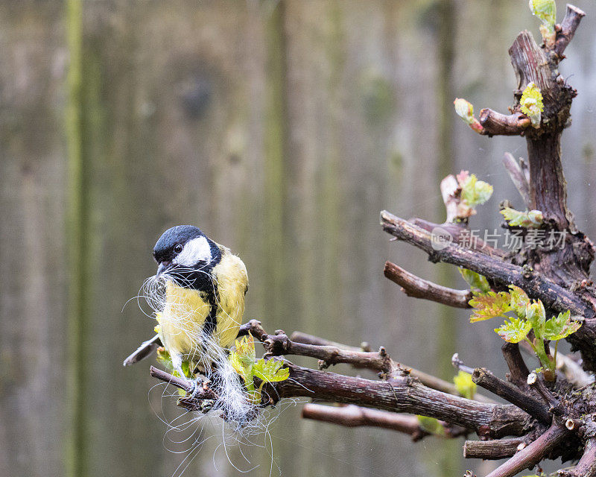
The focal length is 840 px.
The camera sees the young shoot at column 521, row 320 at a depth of forty-eight centimetres.
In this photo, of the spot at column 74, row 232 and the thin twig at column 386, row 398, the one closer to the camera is the thin twig at column 386, row 398.
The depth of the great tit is fifty centimetres.
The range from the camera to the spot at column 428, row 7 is seventy-two centimetres.
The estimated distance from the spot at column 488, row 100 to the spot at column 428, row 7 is ten centimetres.
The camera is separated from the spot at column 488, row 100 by seventy-one centimetres.
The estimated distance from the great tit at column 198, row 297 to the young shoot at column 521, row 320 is nineteen centimetres.
